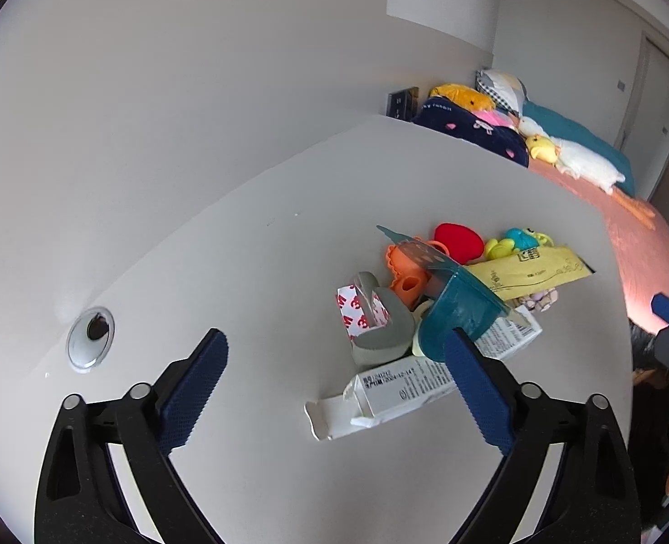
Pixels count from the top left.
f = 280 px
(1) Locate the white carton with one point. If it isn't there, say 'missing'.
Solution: column 427, row 376
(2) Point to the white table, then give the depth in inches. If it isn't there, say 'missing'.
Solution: column 254, row 253, 9.4 in
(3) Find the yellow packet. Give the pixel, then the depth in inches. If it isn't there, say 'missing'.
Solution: column 531, row 272, 7.6 in
